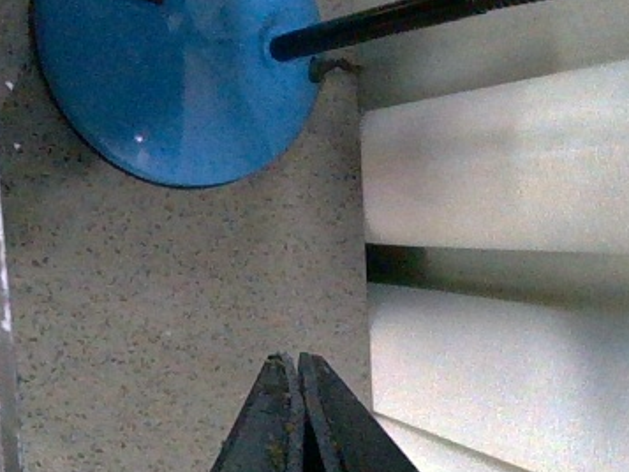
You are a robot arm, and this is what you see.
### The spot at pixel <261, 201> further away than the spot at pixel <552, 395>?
Yes

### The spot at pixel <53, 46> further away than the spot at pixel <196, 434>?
No

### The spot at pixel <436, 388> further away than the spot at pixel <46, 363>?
Yes

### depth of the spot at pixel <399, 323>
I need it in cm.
38.3 cm

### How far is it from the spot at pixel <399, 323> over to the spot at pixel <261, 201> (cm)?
10.1 cm

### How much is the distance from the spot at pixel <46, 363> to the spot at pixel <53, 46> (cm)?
13.2 cm

